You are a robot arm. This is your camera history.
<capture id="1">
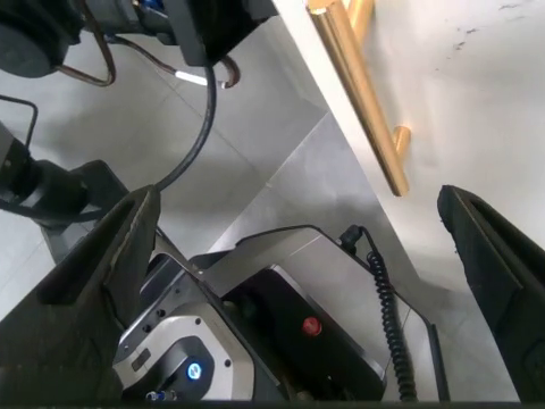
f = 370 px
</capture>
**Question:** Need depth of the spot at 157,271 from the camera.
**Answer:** 57.5 cm from the camera.

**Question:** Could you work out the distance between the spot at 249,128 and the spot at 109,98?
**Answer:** Around 41.8 cm.

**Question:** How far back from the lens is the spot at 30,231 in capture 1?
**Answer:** Roughly 84.5 cm from the viewpoint.

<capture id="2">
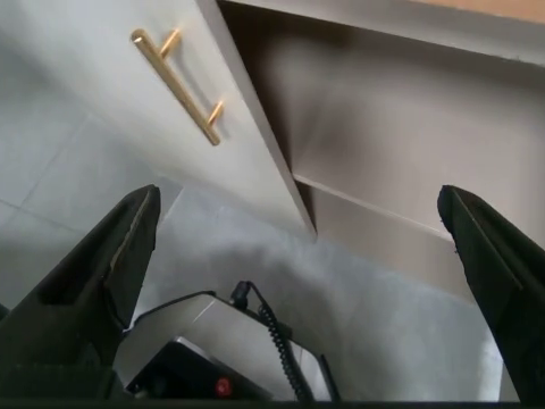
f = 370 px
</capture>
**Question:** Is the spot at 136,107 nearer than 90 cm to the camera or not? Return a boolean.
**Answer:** True

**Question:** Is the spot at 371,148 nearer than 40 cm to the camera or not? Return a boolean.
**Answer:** False

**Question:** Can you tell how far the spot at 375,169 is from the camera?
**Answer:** Around 51.0 cm.

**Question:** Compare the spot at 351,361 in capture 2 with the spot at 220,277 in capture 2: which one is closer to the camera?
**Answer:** Looks like the spot at 351,361 in capture 2.

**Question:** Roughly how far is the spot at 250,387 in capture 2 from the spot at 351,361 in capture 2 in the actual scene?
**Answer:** Just about 23.0 cm.

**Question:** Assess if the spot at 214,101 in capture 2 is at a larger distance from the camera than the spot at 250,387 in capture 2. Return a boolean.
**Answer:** False

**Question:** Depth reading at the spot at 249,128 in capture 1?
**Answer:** 109.3 cm or so.

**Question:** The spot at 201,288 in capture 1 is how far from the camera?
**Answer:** It's roughly 60.3 cm from the lens.

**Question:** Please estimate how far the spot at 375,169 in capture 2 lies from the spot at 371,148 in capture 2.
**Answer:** The distance is about 3.3 cm.

